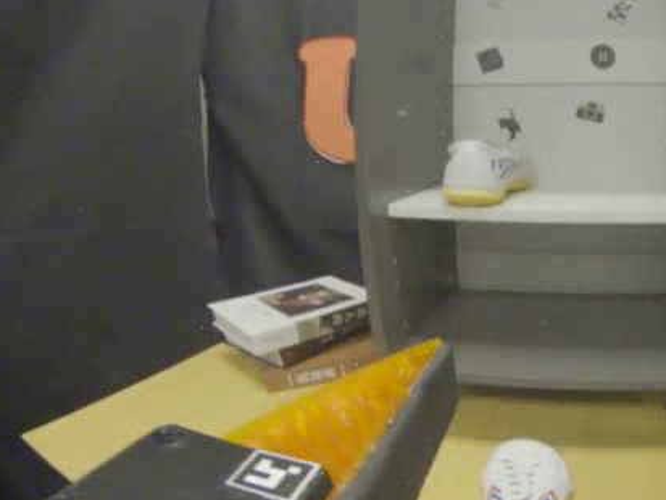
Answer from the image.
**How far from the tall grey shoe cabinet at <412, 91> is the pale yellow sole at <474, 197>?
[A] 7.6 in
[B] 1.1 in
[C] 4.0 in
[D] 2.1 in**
[A]

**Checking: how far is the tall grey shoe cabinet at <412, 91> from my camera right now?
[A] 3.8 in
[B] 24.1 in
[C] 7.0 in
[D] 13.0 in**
[B]

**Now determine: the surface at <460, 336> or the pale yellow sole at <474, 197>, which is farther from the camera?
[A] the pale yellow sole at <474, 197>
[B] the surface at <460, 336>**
[B]

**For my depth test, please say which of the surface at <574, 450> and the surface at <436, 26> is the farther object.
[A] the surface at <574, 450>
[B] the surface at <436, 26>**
[B]

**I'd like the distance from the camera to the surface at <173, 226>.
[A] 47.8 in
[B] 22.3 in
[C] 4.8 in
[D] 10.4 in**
[A]

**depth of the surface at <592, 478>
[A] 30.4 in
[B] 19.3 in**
[B]

